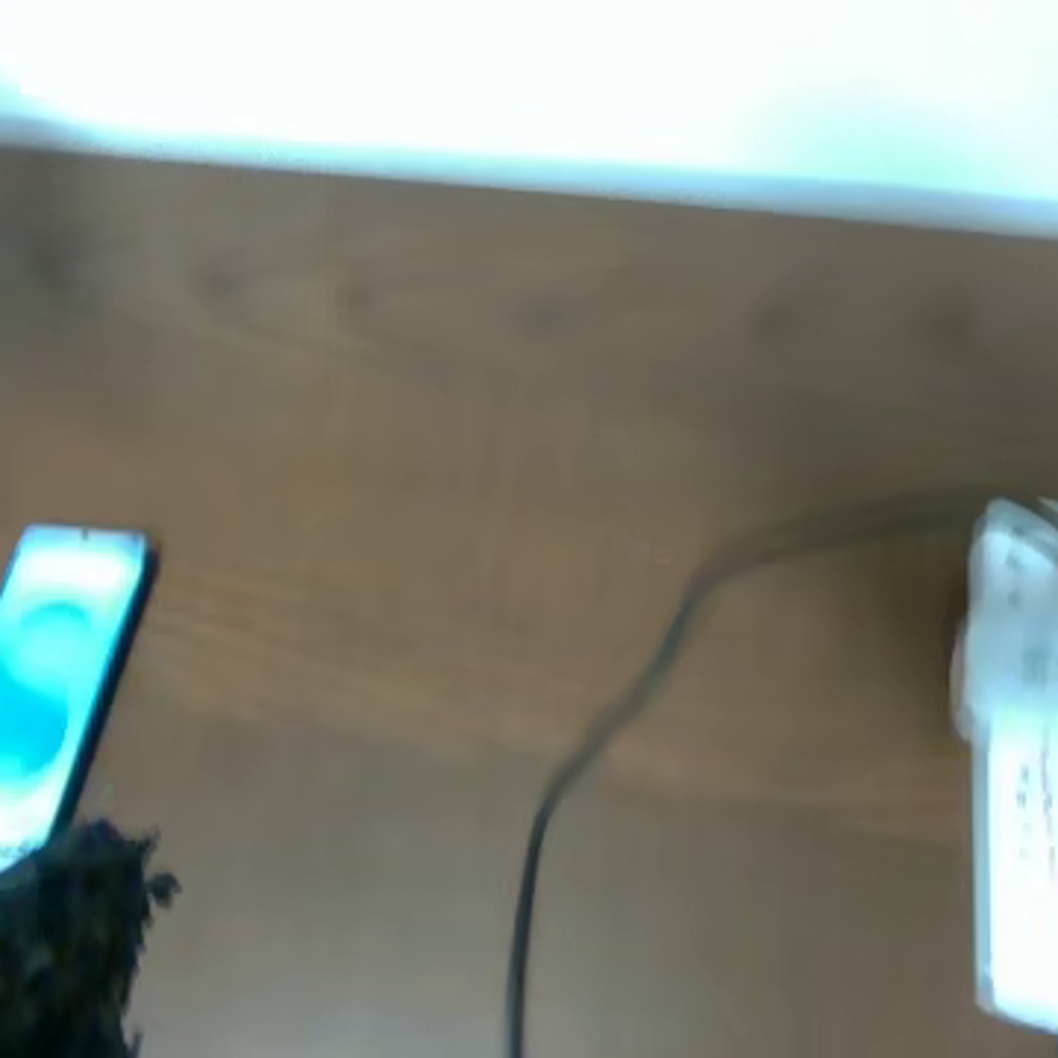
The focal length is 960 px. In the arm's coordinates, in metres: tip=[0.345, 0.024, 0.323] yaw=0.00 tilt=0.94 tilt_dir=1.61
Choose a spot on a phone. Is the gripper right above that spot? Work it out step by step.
Phone: pixel (7, 765)
Where the gripper would land: (616, 1013)
Offset right in the image ~ -0.280 m
Offset up in the image ~ 0.099 m
Image right, in the arm's axes = (cos(yaw), sin(yaw)) = (cos(0.00), sin(0.00)) = (1.000, 0.000)
Image up, in the arm's axes = (-sin(yaw), cos(yaw)) = (0.000, 1.000)
Move = offset right * image right + offset up * image up = -0.280 * (1.000, 0.000) + 0.099 * (0.000, 1.000) = (-0.280, 0.099) m
Target = tip + move = (0.345, 0.024) + (-0.280, 0.099) = (0.065, 0.123) m
Length of the move = sqrt((-0.280)**2 + 0.099**2) = 0.297 m
Lined up (within 0.02 m)? 0.297 >= 0.02, so no
